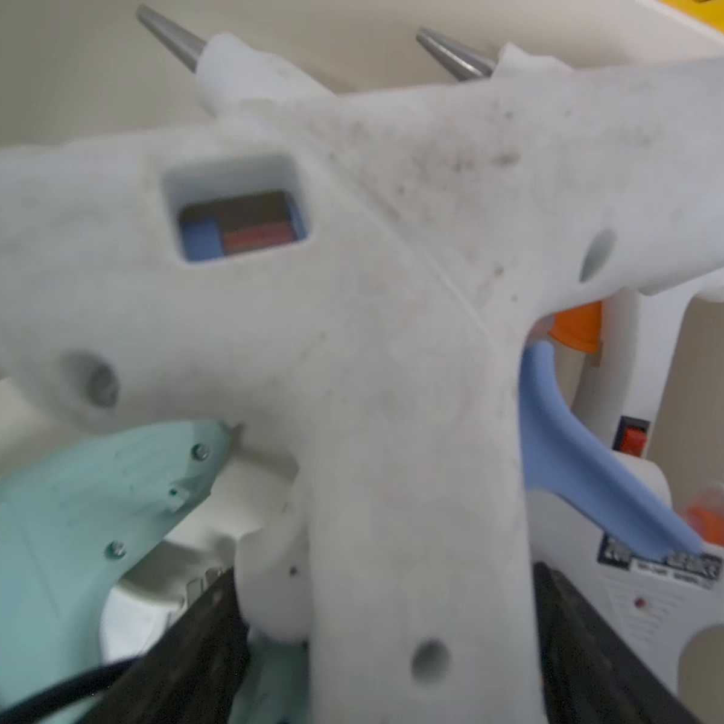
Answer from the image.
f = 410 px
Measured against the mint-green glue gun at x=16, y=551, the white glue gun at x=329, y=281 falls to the right in the image.
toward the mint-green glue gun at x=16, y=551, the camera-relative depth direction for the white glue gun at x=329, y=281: farther
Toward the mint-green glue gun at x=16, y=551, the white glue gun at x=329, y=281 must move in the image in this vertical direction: down.
